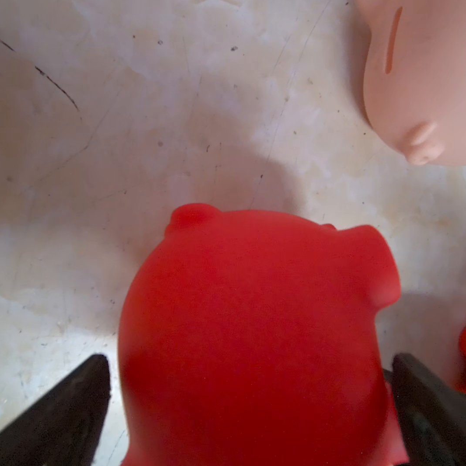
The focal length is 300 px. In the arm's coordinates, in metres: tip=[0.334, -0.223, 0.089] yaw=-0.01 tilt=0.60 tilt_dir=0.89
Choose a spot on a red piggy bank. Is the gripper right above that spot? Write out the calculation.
Red piggy bank: at (254, 385)
Going straight down, the gripper lands at: (248, 370)
Gap right in the image ≈ -0.006 m, ignoring height (the point only appears right of the landing spot because of the viewpoint)
Gap up in the image ≈ 0.007 m, ignoring height (the point only appears below the landing spot because of the viewpoint)
Image right, in the arm's axes = (cos(yaw), sin(yaw)) = (cos(-0.01), sin(-0.01)) = (1.000, -0.010)
Image up, in the arm's axes = (-sin(yaw), cos(yaw)) = (0.010, 1.000)
Move = gap right * image right + gap up * image up = -0.006 * (1.000, -0.010) + 0.007 * (0.010, 1.000) = (-0.006, 0.007) m
Goal = tip + move = (0.334, -0.223) + (-0.006, 0.007) = (0.328, -0.216) m
Length of the move = sqrt((-0.006)^2 + 0.007^2) = 0.009 m
Lined up (within 0.02 m)? 0.009 < 0.02, so yes
